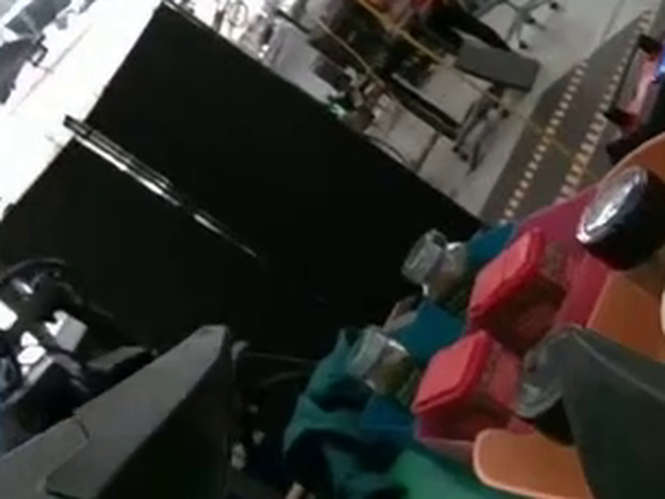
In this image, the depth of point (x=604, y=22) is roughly 4.410 m.
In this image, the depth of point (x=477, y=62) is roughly 5.014 m.
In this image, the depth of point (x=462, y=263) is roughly 0.571 m.
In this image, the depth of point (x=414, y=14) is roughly 5.167 m.
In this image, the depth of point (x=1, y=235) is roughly 2.676 m.
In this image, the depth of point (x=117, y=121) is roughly 2.669 m.
